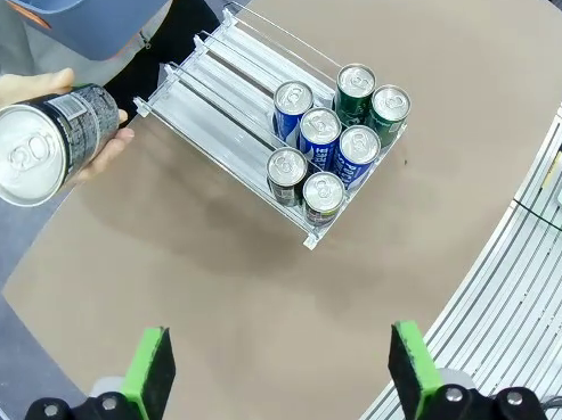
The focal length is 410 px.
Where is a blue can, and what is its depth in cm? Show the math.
Location: (360, 145)
Endpoints: (339, 147), (370, 165)
Size in the image = sqrt((370 - 339)^2 + (165 - 147)^2) = 36 px
Real size: about 4.5 cm
Distance = focal length * real size / size in the image = 410 * 4.5 / 36 = 51.2 cm
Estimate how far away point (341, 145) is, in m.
0.496
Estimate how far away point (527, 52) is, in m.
0.680
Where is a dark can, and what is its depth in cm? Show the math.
Location: (355, 82)
Endpoints: (336, 92), (369, 97)
Size in the image = sqrt((369 - 336)^2 + (97 - 92)^2) = 33 px
Real size: about 4.4 cm
Distance = focal length * real size / size in the image = 410 * 4.4 / 33 = 54.7 cm
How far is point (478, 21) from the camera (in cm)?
69.6
